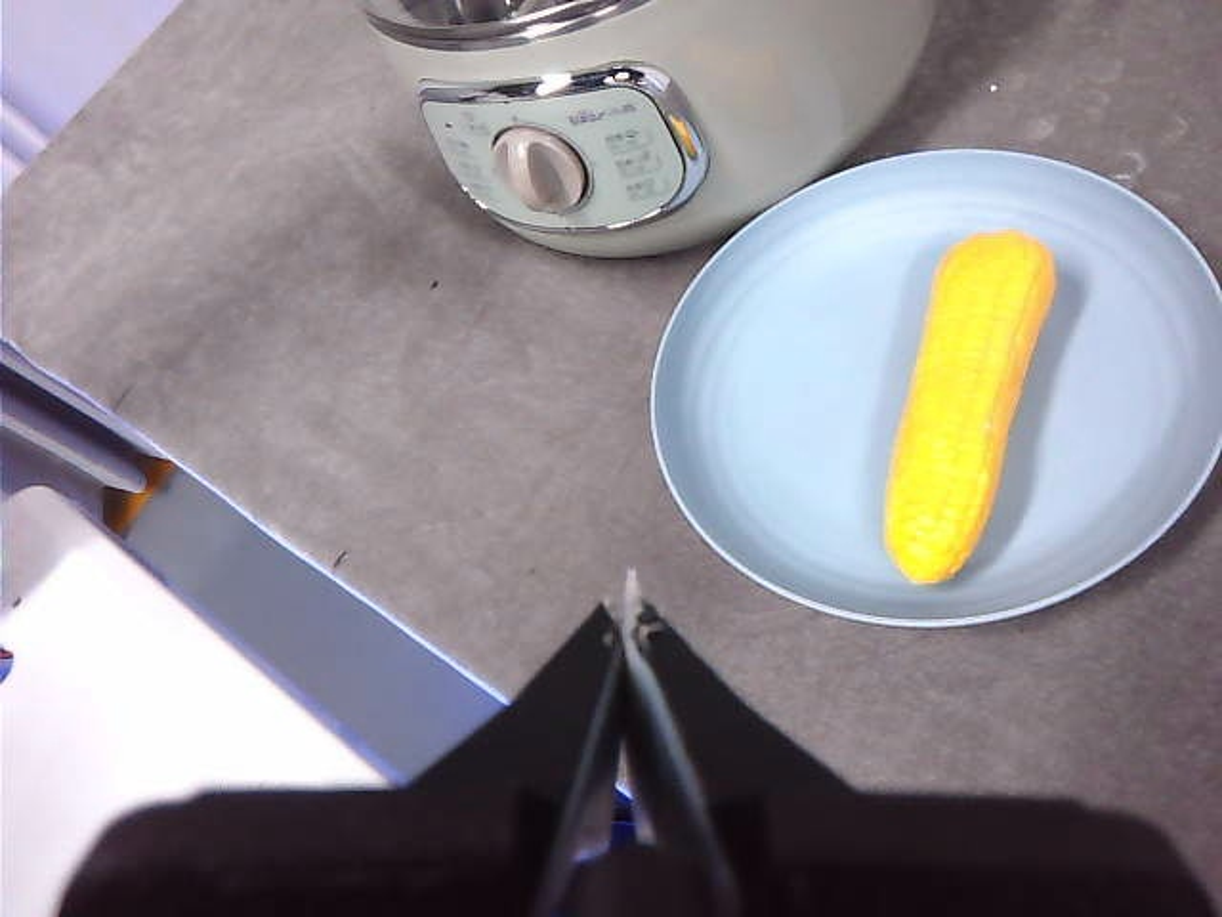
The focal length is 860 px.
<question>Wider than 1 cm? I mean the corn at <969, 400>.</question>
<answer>Yes.</answer>
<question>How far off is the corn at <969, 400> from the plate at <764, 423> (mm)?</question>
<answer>86 mm.</answer>
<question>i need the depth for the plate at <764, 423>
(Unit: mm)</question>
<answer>349 mm.</answer>
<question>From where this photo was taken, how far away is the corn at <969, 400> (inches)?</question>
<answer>11.2 in.</answer>
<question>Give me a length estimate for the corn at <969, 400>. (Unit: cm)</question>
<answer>13.0 cm.</answer>
